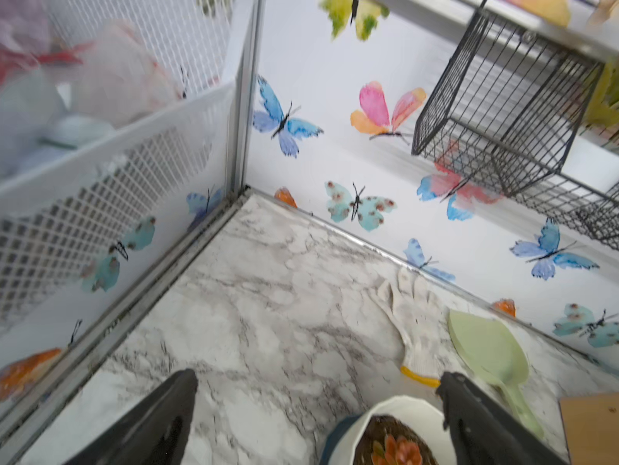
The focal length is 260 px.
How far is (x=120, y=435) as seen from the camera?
0.222 ft

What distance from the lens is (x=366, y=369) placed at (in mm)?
395

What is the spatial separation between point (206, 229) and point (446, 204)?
1.526ft

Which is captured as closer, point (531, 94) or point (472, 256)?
point (531, 94)

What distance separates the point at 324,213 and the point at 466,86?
1.099 ft

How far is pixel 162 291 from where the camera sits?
39.8 cm

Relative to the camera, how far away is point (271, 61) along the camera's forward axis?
1.456 feet

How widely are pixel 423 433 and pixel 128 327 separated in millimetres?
388

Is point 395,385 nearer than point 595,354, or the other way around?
point 395,385

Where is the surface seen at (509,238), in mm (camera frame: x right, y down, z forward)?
(382, 10, 486)

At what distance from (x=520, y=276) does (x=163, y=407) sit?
0.65 meters

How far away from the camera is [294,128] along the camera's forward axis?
0.50 meters

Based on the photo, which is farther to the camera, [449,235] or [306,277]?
[449,235]

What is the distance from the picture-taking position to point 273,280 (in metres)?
0.45

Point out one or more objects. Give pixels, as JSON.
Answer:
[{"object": "wire basket", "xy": [505, 120]}]

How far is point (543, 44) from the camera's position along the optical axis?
0.31 metres

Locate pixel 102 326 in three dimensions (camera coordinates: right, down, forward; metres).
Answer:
(-0.288, 0.123, 0.370)

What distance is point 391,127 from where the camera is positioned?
442 millimetres
